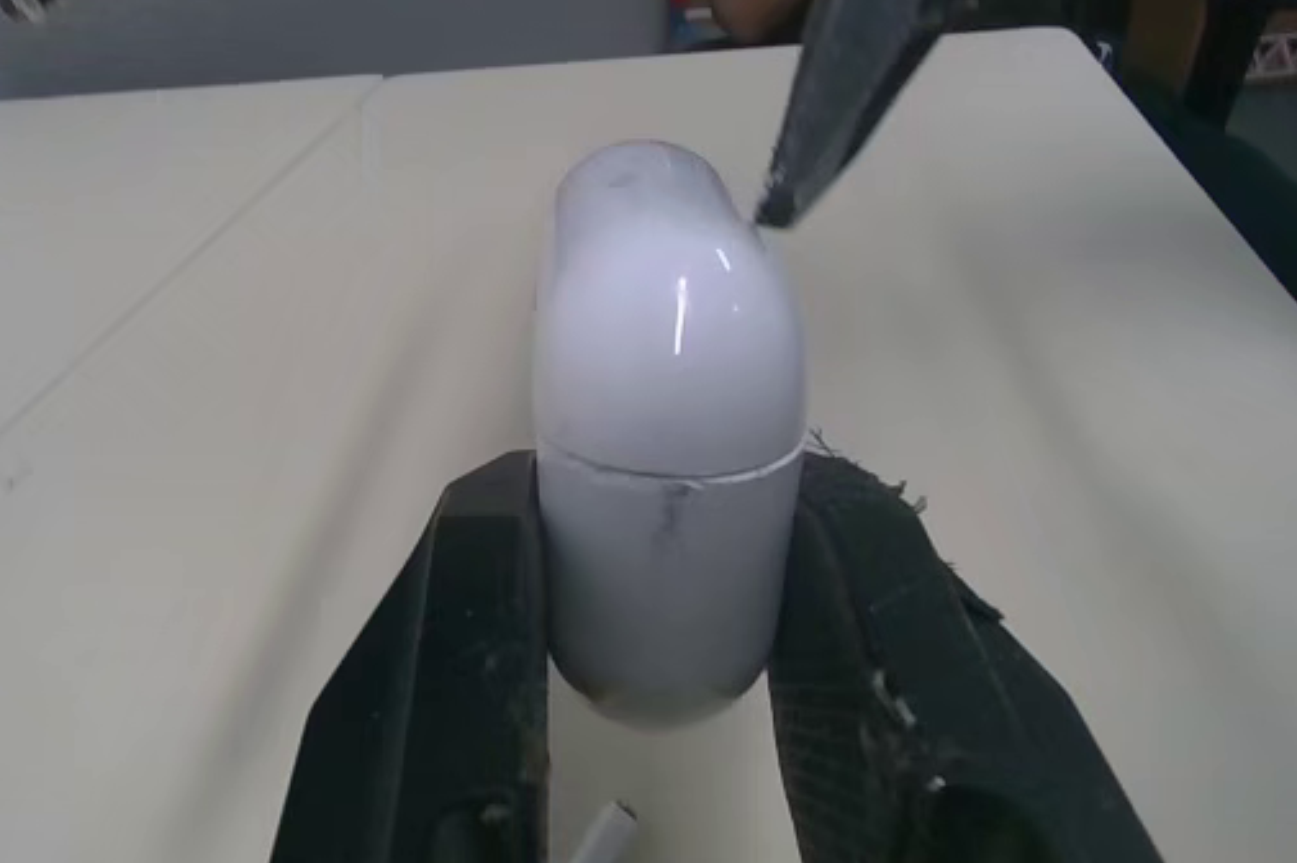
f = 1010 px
Input: Confirm or deny: the earbud case at 666,417 is wider than 8 mm.
Output: yes
Input: Length of the earbud case at 666,417 in mm? A rough figure will do.
Output: 48 mm
